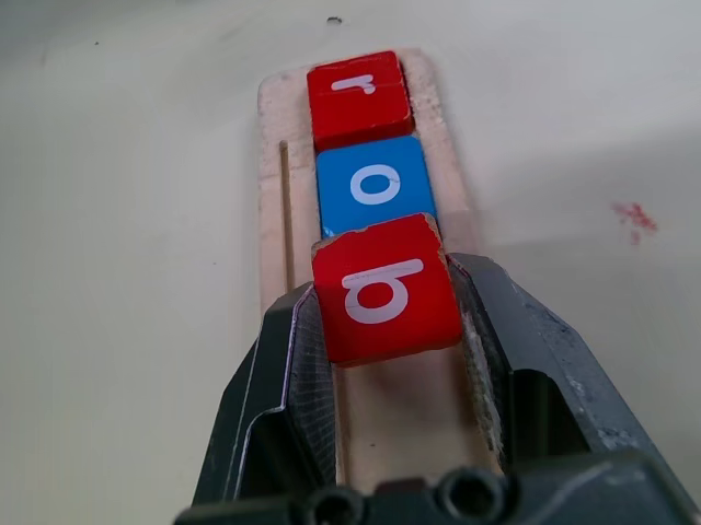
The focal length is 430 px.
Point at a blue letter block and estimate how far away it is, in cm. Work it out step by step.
Pixel: (374, 183)
Opposite edges: (319, 195), (427, 175)
Size in pixels = √((427 − 319)² + (195 − 175)²) = 110 px
Real size ≈ 3.0 cm
Distance = focal length × real size / size in pixels = 430 × 3.0 / 110 = 11.7 cm
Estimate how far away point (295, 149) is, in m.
0.131
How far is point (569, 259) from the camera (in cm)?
11.2
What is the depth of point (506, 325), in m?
0.068
